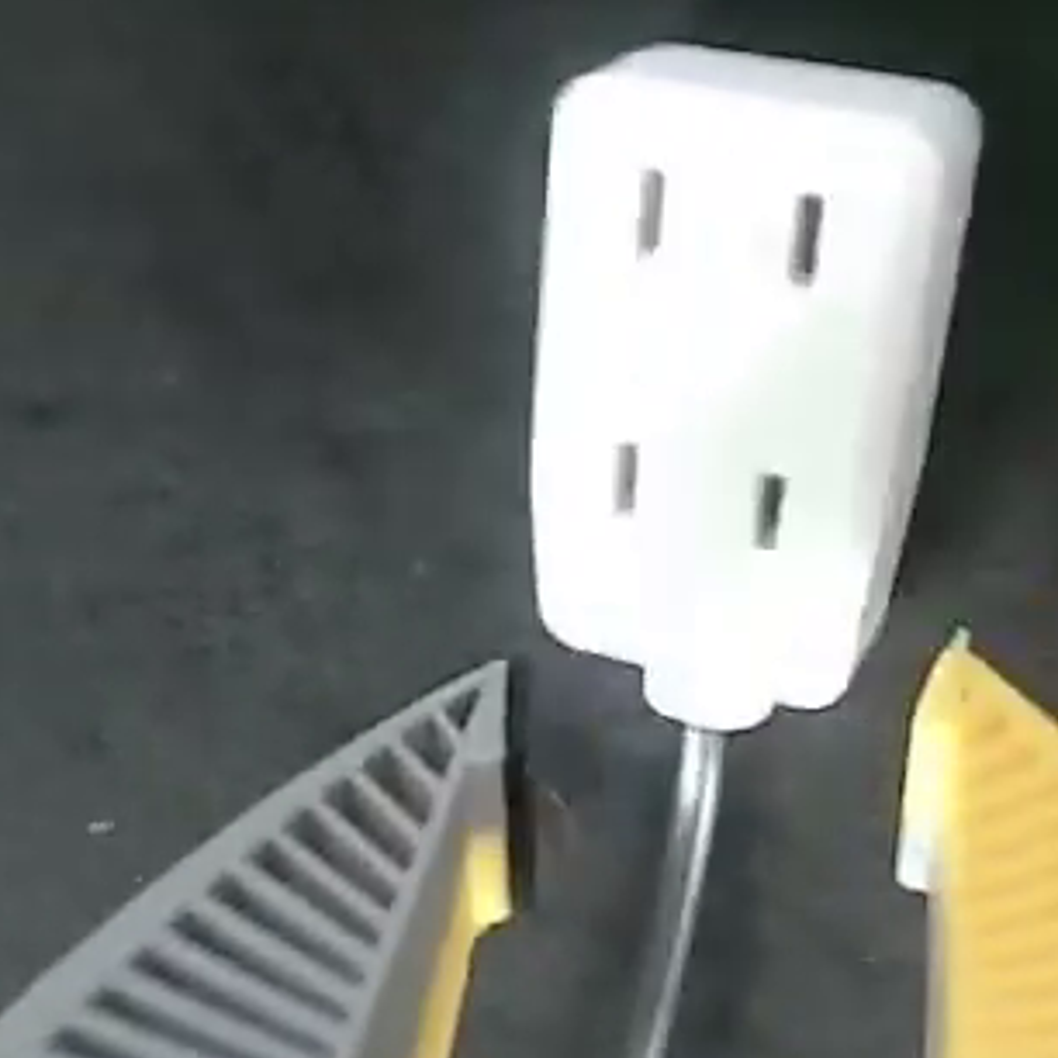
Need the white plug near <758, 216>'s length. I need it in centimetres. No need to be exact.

6 cm.

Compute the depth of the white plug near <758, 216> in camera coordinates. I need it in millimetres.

118 mm.

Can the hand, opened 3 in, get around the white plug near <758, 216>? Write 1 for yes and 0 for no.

1

